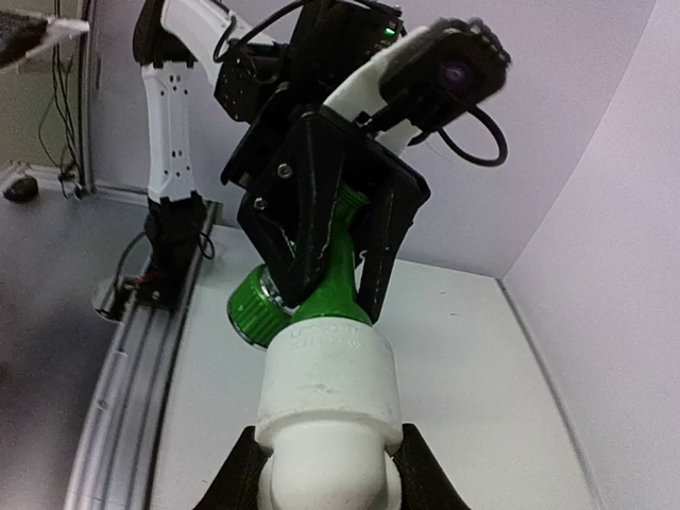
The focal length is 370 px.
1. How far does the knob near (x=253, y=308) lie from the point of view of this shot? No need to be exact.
6 inches
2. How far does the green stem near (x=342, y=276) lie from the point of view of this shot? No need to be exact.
5 inches
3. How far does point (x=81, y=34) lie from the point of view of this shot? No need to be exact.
16 inches
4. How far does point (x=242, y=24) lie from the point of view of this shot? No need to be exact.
12 inches
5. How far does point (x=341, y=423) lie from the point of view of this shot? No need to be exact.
3 inches
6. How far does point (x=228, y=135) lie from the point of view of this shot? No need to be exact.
25 inches
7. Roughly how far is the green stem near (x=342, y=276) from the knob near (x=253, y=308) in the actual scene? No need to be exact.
2 inches
